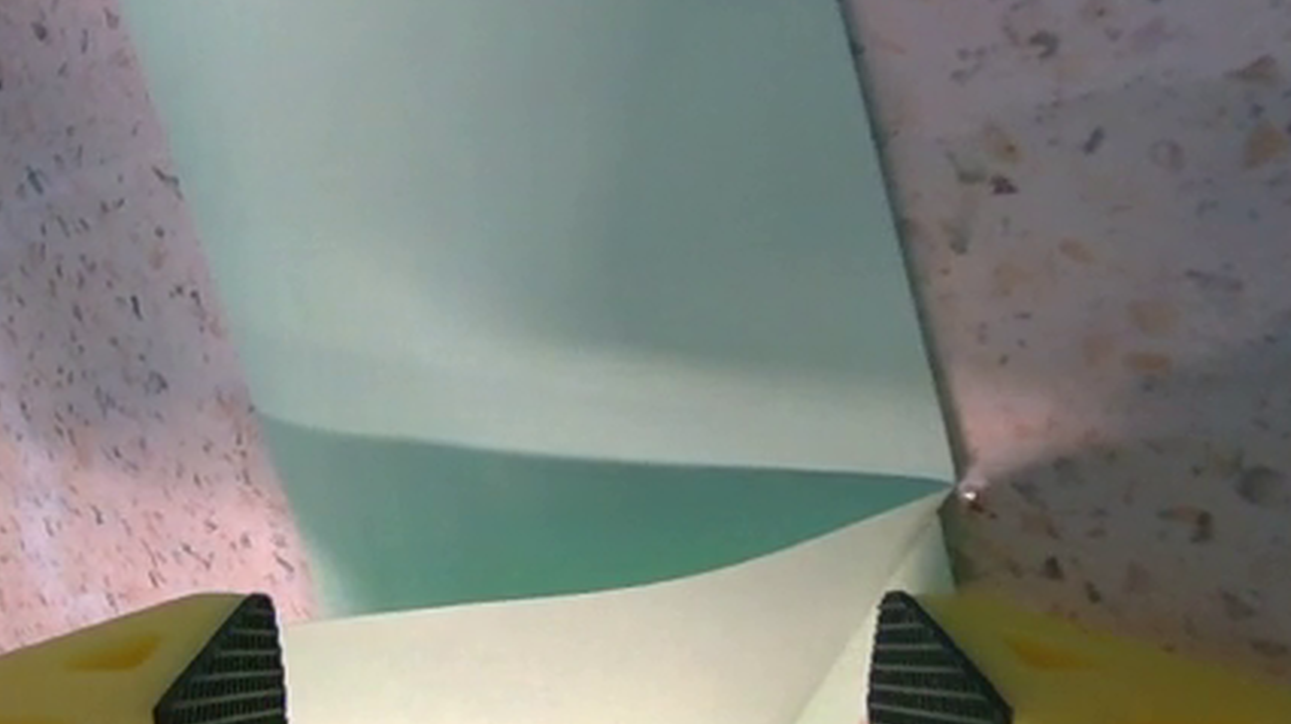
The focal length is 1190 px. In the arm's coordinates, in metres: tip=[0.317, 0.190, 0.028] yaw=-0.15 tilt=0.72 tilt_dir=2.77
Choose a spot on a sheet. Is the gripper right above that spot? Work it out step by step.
Sheet: at (495, 80)
Spot straight below the gripper: (728, 533)
Gap right in the image ~ -0.027 m
Gap up in the image ~ 0.038 m
Image right, in the arm's axes = (cos(yaw), sin(yaw)) = (cos(-0.15), sin(-0.15)) = (0.989, -0.149)
Image up, in the arm's axes = (-sin(yaw), cos(yaw)) = (0.149, 0.989)
Move = gap right * image right + gap up * image up = -0.027 * (0.989, -0.149) + 0.038 * (0.149, 0.989) = (-0.021, 0.042) m
Goal = tip + move = (0.317, 0.190) + (-0.021, 0.042) = (0.296, 0.232) m
Length of the move = sqrt((-0.021)**2 + 0.042**2) = 0.047 m
Lined up (within 0.02 m)? 0.047 >= 0.02, so no
